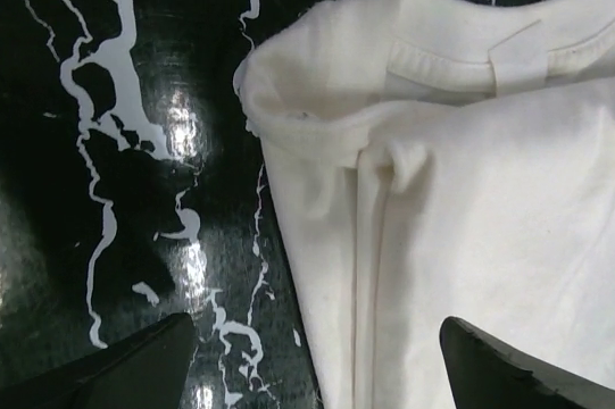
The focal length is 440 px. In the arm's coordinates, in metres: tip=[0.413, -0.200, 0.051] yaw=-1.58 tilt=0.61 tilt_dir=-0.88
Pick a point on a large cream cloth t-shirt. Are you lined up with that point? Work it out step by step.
Large cream cloth t-shirt: pixel (438, 195)
Spot straight below the gripper: (274, 281)
Error right in the picture ≈ 0.045 m
Error up in the picture ≈ 0.040 m
Picture right, in the arm's axes = (cos(yaw), sin(yaw)) = (cos(-1.58), sin(-1.58)) = (-0.009, -1.000)
Picture up, in the arm's axes = (-sin(yaw), cos(yaw)) = (1.000, -0.009)
Move = error right × picture right + error up × picture up = 0.045 × (-0.009, -1.000) + 0.040 × (1.000, -0.009) = (0.040, -0.045) m
Goal = tip + move = (0.413, -0.200) + (0.040, -0.045) = (0.453, -0.245) m
Length of the move = √(0.040² + (-0.045)²) = 0.060 m
Lined up (within 0.02 m)? 0.060 ≥ 0.02, so no
